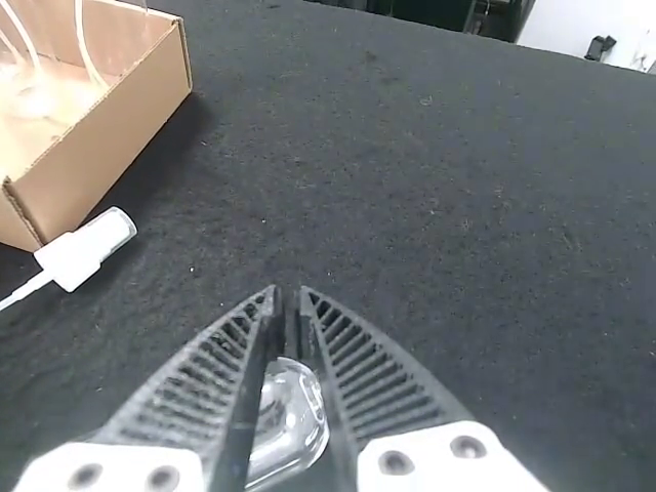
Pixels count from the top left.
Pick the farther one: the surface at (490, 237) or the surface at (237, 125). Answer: Out of the surface at (490, 237) and the surface at (237, 125), the one further from the camera is the surface at (237, 125).
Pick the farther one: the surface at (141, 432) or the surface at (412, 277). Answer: Out of the surface at (141, 432) and the surface at (412, 277), the one further from the camera is the surface at (412, 277).
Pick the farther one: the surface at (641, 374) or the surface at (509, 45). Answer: Out of the surface at (641, 374) and the surface at (509, 45), the one further from the camera is the surface at (509, 45).
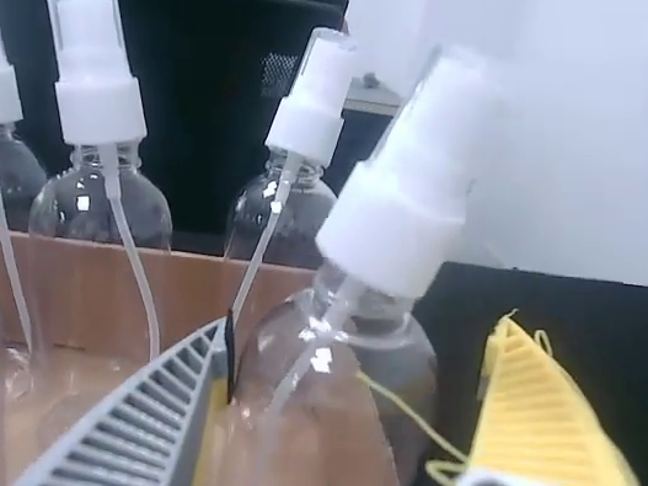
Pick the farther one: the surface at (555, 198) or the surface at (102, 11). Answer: Out of the surface at (555, 198) and the surface at (102, 11), the one further from the camera is the surface at (555, 198).
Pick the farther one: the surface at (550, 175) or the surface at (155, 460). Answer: Out of the surface at (550, 175) and the surface at (155, 460), the one further from the camera is the surface at (550, 175).
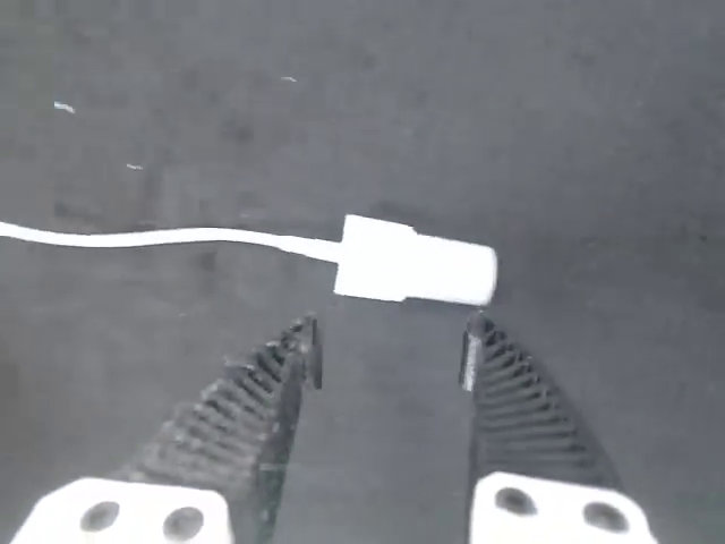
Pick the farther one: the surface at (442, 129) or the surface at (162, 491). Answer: Out of the surface at (442, 129) and the surface at (162, 491), the one further from the camera is the surface at (442, 129).
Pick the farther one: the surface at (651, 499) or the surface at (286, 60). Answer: Out of the surface at (651, 499) and the surface at (286, 60), the one further from the camera is the surface at (651, 499).
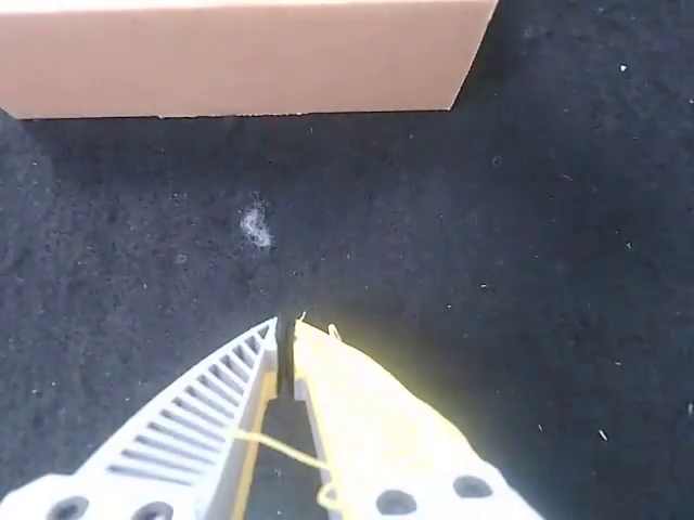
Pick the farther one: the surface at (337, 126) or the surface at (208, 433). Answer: Out of the surface at (337, 126) and the surface at (208, 433), the one further from the camera is the surface at (337, 126).
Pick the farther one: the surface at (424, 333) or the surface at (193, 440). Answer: Out of the surface at (424, 333) and the surface at (193, 440), the one further from the camera is the surface at (424, 333).
